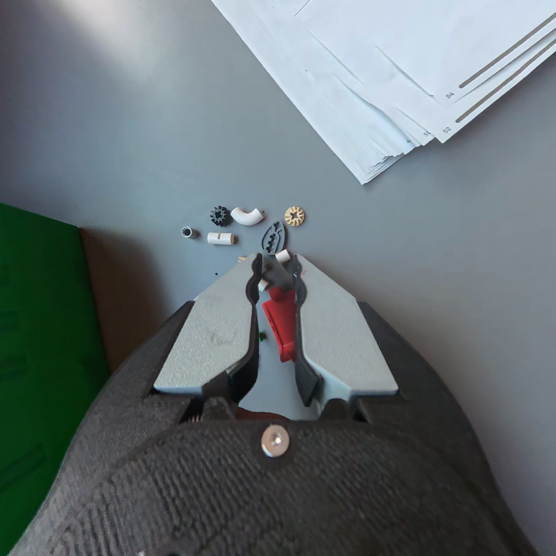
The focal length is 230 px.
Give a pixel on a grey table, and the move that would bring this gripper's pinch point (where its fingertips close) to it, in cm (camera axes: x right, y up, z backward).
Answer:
(135, 135), offset (-10.3, 8.8, -1.7)

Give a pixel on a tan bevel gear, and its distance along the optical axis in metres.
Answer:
[295, 215], 0.155 metres

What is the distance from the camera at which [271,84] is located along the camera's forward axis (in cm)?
15.6

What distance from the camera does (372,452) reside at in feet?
0.158

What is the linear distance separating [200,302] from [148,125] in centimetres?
15.4

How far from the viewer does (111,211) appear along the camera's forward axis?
0.172m

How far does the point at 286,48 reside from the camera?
0.495 feet

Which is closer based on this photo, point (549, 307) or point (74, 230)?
point (549, 307)

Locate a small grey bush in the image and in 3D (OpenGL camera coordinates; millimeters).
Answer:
[188, 232], at (-63, 32, -164)

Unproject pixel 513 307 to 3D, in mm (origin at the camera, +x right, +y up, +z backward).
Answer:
(140, -18, -138)

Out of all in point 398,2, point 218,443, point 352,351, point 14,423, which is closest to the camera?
point 218,443

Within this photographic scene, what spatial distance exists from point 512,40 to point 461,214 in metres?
0.088

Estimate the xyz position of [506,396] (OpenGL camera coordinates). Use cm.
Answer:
(13.6, -7.1, -13.9)

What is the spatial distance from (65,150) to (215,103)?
12.1 cm

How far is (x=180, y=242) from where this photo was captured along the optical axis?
16.6cm

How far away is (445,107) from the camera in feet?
0.416

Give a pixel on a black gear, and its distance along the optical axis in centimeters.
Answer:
(219,215), 15.7 centimeters

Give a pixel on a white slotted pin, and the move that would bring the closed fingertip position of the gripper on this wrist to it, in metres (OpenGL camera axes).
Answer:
(221, 238), offset (-0.037, 0.011, -0.003)

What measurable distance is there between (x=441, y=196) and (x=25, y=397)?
249 millimetres

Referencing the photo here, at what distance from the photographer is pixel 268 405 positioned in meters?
0.159

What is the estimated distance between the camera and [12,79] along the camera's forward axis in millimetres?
182

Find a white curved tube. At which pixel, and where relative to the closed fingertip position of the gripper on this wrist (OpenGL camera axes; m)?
(247, 216), offset (-0.020, 0.025, 0.000)

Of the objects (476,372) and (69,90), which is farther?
(69,90)
